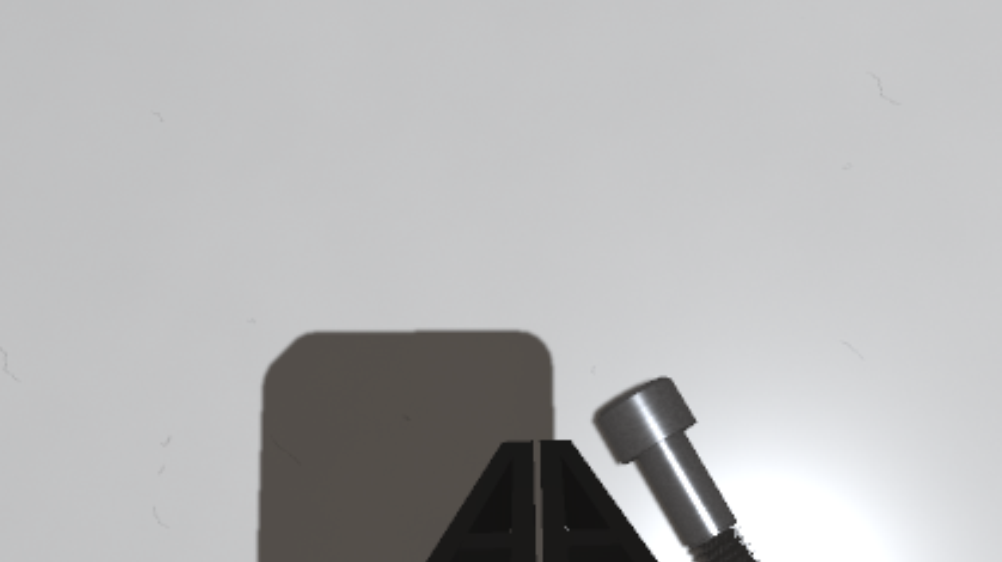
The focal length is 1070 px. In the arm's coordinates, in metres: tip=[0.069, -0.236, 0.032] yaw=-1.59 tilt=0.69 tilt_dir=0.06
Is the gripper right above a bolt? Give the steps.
Bolt: pixel (706, 522)
Where the gripper would land if lowered straight down: (575, 499)
Gap right in the image ≈ 0.023 m
Gap up in the image ≈ -0.006 m
Image right, in the arm's axes = (cos(yaw), sin(yaw)) = (cos(-1.59), sin(-1.59)) = (-0.019, -1.000)
Image up, in the arm's axes = (-sin(yaw), cos(yaw)) = (1.000, -0.019)
Move = gap right × image right + gap up × image up = 0.023 × (-0.019, -1.000) + (-0.006) × (1.000, -0.019) = (-0.006, -0.023) m
Target = tip + move = (0.069, -0.236) + (-0.006, -0.023) = (0.063, -0.259) m
Length of the move = √((-0.006)² + (-0.023)²) = 0.024 m
Lined up (within 0.02 m)? 0.024 ≥ 0.02, so no
